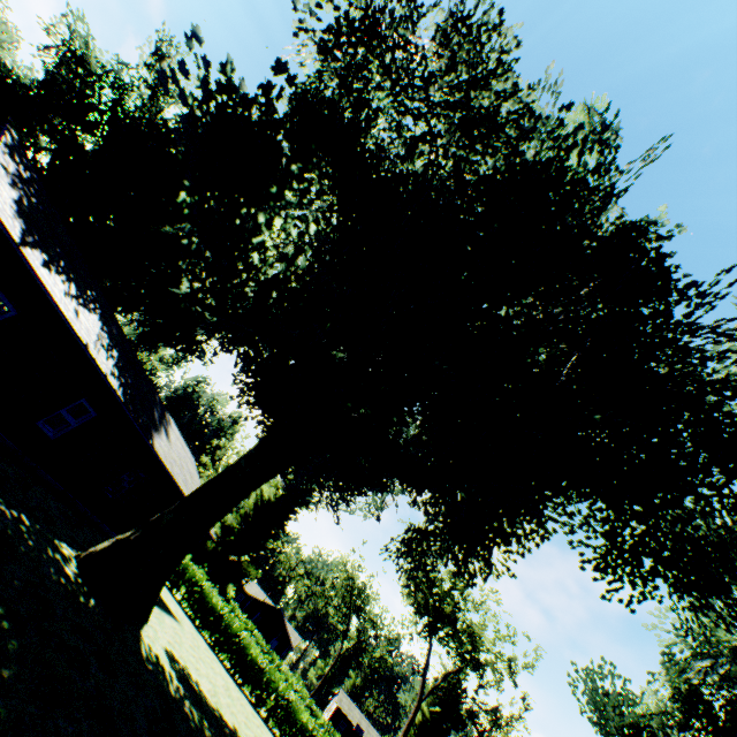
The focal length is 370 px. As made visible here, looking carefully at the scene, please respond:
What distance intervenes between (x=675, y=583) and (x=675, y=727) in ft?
51.6

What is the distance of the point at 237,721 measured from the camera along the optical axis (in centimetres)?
1491

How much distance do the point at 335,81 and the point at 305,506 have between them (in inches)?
1708

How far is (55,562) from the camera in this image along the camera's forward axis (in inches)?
371

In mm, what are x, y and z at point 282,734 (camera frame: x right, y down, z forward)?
(-4875, 20774, 20938)

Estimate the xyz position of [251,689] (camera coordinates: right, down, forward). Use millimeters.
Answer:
(-6869, 18848, 21656)

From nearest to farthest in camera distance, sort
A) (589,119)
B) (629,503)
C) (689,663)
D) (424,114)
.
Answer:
1. (424,114)
2. (629,503)
3. (589,119)
4. (689,663)

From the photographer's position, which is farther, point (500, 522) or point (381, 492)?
point (381, 492)

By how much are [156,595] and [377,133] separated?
1907 cm

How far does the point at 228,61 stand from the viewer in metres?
11.4

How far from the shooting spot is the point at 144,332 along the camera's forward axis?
1331 inches

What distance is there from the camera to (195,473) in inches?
997

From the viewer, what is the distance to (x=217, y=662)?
66.4 feet

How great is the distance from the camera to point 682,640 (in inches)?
718

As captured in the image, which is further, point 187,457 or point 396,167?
point 187,457

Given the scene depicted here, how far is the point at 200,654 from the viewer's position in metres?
17.8

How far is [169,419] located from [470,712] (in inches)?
1456

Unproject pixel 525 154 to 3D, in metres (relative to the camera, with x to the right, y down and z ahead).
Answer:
(5.82, -7.91, 13.65)

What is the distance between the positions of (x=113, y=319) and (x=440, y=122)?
1774cm

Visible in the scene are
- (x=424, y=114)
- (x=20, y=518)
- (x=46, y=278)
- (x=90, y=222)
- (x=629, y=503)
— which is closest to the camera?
(x=20, y=518)

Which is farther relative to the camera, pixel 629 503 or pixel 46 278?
pixel 629 503

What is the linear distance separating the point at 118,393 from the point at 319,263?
31.4 ft

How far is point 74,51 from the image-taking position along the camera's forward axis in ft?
79.8
